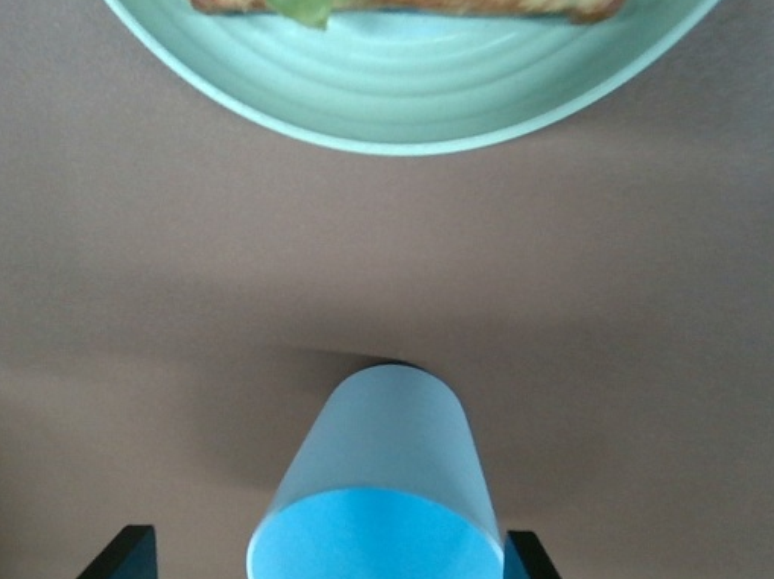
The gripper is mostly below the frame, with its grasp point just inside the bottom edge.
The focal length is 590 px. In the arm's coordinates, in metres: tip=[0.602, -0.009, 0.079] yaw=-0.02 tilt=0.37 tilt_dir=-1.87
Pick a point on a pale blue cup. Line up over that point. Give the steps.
Pale blue cup: pixel (374, 549)
Where the gripper would land: (364, 404)
Offset right in the picture ≈ 0.008 m
Offset up in the picture ≈ -0.041 m
Picture right, in the arm's axes = (cos(yaw), sin(yaw)) = (cos(-0.02), sin(-0.02)) = (1.000, -0.020)
Picture up, in the arm's axes = (-sin(yaw), cos(yaw)) = (0.020, 1.000)
Move = offset right × picture right + offset up × picture up = 0.008 × (1.000, -0.020) + (-0.041) × (0.020, 1.000) = (0.007, -0.041) m
New position = tip + move = (0.602, -0.009) + (0.007, -0.041) = (0.609, -0.050) m
Distance to move = √(0.007² + (-0.041)²) = 0.042 m
Lined up to begin with (within 0.02 m)? 0.042 ≥ 0.02, so no
